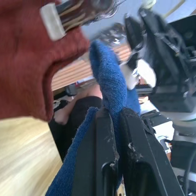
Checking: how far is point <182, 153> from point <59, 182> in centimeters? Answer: 20
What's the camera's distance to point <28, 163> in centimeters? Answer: 34
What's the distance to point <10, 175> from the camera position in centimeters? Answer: 28
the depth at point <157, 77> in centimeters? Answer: 13
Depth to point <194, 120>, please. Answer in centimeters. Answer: 19
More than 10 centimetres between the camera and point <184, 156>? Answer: yes
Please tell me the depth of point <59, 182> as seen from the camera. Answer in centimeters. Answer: 7
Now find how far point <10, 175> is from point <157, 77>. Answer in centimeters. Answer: 29
